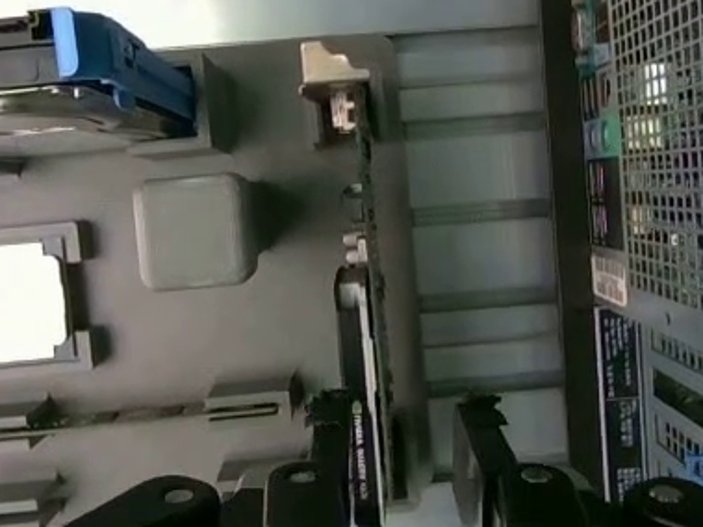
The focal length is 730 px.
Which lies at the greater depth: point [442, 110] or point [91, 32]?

When point [442, 110] and point [91, 32] are compared by camera distance, the farther is point [442, 110].

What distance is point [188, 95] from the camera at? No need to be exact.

The depth of point [188, 95] is 28 centimetres.

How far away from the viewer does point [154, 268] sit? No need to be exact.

Looking through the camera, point [154, 268] is about 19 centimetres away.

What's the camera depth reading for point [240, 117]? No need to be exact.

The distance between the lens and point [240, 117] is 32 centimetres.

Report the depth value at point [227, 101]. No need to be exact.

From the lens, point [227, 101] is about 31 centimetres away.

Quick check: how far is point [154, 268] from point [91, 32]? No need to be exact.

Point [91, 32] lies at a distance from point [154, 268] of about 6 centimetres.

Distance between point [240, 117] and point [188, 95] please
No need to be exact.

Point [240, 117] and point [188, 95] sit about 5 centimetres from each other.

